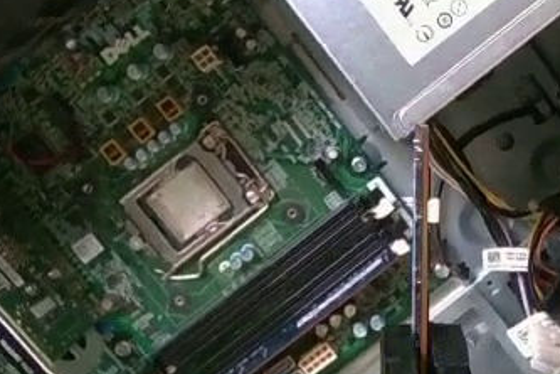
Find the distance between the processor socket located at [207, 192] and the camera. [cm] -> Approximately 34.2 cm.
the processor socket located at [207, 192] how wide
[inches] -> Approximately 2.6 in.
